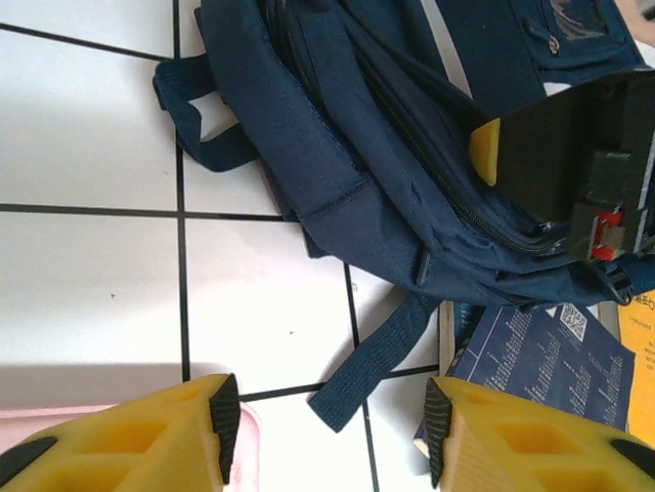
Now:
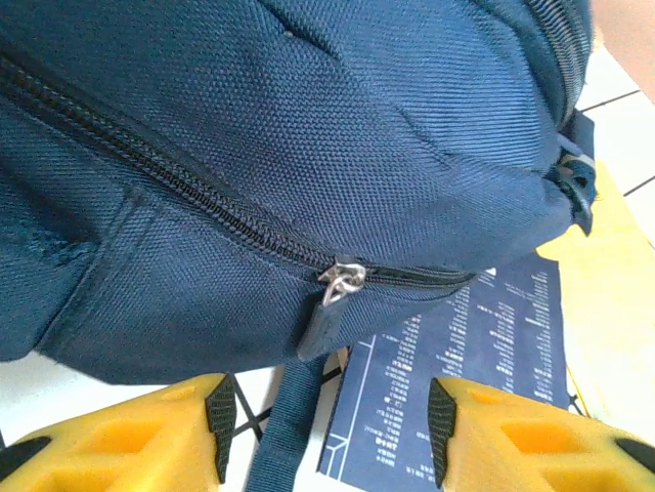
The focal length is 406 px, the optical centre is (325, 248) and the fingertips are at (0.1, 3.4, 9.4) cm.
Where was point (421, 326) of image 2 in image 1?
[518, 358]
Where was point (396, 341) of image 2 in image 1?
[497, 362]
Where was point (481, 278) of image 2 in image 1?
[570, 339]
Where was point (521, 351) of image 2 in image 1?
[590, 414]
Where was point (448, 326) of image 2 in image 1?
[539, 367]
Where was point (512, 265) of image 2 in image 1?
[596, 341]
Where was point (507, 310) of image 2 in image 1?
[585, 375]
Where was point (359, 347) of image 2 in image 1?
[468, 354]
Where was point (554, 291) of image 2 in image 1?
[626, 377]
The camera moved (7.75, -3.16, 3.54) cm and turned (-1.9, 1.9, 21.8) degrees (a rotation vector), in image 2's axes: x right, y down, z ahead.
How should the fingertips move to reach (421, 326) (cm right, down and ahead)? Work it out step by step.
In image 1: (518, 358)
Lens distortion: small
With the camera's turn undone = (518, 358) rotated by (1.9, -1.9, -21.8) degrees = (525, 267)
Parallax in x = 525 − 421 = 104 px
Pixels from centre = 525 − 325 = 200 px
Depth = (focal length × move right − pixels from centre × move ahead) ÷ parallax = (406 × 7.75 − 200 × 3.54) ÷ 104 = (3146.5 − 708) ÷ 104 = 2438.5 ÷ 104 = 23.4 cm
Right of the camera = (x − centre x) × depth ÷ focal length = (421 − 325) × 23.4 ÷ 406 = 5.5 cm
Down from the camera = (y − centre y) × depth ÷ focal length = (326 − 248) × 23.4 ÷ 406 = 4.5 cm
From the fingertips = (right, down, depth) − fingertips = (5.5, 4.5, 23.4) − (0.1, 3.4, 9.4) = (5.4, 1.1, 14.0) cm
Between the fingers? no
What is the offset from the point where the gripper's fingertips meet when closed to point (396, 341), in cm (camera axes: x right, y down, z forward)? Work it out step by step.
In image 1: (497, 362)
Lens distortion: small
With the camera's turn undone = (497, 362) rotated by (1.9, -1.9, -21.8) degrees = (507, 279)
Parallax in x = 507 − 396 = 111 px
Pixels from centre = 507 − 325 = 182 px
Depth = (focal length × move right − pixels from centre × move ahead) ÷ parallax = (406 × 7.75 − 182 × 3.54) ÷ 111 = (3146.5 − 644.28) ÷ 111 = 2502.22 ÷ 111 = 22.5 cm
Right of the camera = (x − centre x) × depth ÷ focal length = (396 − 325) × 22.5 ÷ 406 = 3.9 cm
Down from the camera = (y − centre y) × depth ÷ focal length = (341 − 248) × 22.5 ÷ 406 = 5.2 cm
From the fingertips = (right, down, depth) − fingertips = (3.9, 5.2, 22.5) − (0.1, 3.4, 9.4) = (3.8, 1.8, 13.1) cm
Between the fingers? no
